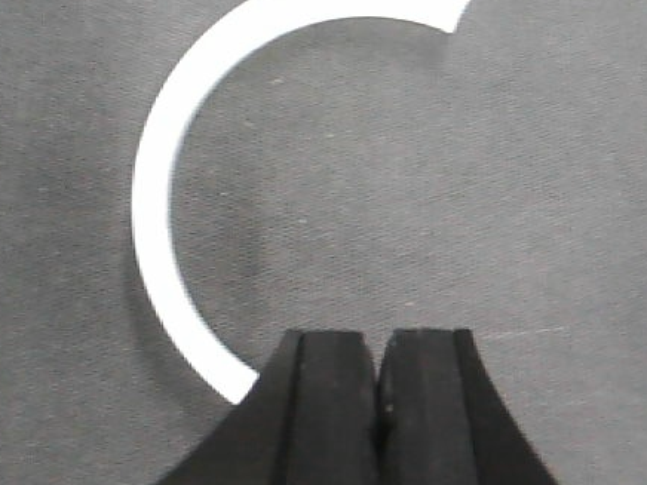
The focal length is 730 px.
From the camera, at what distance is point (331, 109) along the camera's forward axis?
0.885ft

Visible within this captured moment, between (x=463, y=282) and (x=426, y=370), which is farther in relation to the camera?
(x=463, y=282)

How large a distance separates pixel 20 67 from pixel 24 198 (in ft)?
0.154

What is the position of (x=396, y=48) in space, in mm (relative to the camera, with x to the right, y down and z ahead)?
(28, -74, 274)

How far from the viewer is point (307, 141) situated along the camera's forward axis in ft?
0.878

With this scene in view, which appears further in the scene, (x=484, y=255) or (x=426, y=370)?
(x=484, y=255)

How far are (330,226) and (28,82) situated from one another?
11.8cm

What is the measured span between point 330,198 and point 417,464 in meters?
0.189

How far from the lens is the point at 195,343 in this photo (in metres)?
0.246

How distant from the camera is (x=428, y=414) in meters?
0.090

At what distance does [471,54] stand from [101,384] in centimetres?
17.9

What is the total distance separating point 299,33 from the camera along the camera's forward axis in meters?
0.272

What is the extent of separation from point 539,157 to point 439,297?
0.217ft

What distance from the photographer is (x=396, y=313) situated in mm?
262

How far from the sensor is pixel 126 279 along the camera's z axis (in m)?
0.261

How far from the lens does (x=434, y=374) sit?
9.8 cm

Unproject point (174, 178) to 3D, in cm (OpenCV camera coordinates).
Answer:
(-5.3, -2.3, 26.4)

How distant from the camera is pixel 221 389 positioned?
0.807 ft

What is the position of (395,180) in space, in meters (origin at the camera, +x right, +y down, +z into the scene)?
(0.026, -0.023, 0.268)

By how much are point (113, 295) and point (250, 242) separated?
0.162 feet

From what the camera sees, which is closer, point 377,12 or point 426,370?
point 426,370
